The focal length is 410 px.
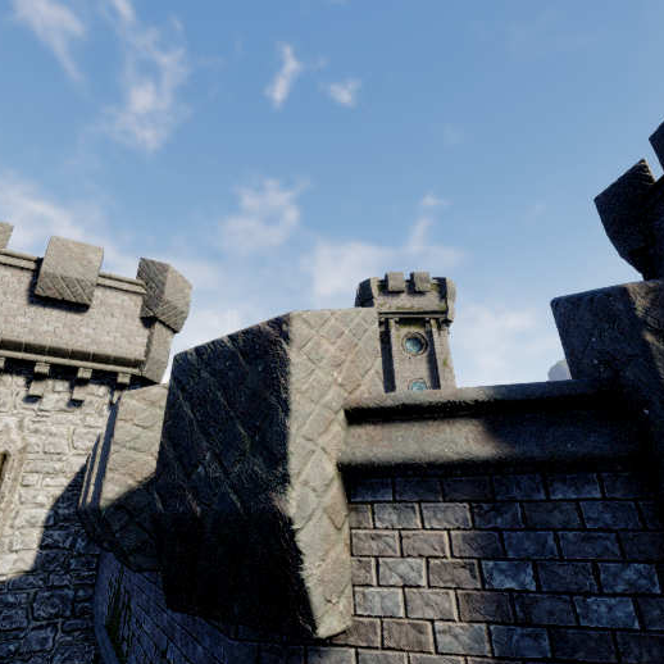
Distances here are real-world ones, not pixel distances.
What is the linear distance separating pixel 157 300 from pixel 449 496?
37.7 ft

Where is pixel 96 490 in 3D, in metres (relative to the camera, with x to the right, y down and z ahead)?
(-2.79, 1.87, 4.77)

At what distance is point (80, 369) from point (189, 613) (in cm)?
1004

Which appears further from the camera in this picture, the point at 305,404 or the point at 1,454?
the point at 1,454

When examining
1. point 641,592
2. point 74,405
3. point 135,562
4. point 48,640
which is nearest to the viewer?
point 641,592

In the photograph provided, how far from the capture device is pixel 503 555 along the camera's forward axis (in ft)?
8.00

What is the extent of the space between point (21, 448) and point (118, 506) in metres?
7.72

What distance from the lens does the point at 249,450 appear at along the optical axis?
2568 mm

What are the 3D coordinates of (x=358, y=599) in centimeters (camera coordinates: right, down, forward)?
(15, 158, 250)

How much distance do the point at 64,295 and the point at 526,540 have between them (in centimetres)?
1218

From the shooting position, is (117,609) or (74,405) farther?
(74,405)

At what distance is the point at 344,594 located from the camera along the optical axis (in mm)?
2462

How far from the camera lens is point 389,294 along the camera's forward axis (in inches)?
1363

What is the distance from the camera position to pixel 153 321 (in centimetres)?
1222

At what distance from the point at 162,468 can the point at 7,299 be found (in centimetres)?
1059

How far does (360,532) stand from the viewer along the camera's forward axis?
2.63m

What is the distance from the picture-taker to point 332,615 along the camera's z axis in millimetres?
2337

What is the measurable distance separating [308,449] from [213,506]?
728 mm

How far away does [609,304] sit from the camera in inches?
103

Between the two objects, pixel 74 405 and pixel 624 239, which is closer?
pixel 624 239

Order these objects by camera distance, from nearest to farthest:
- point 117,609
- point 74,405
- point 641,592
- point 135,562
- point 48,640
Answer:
point 641,592 < point 135,562 < point 117,609 < point 48,640 < point 74,405

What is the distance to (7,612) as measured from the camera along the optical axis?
29.0ft

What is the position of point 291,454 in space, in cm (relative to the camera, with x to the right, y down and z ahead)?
(-24, 71, 240)
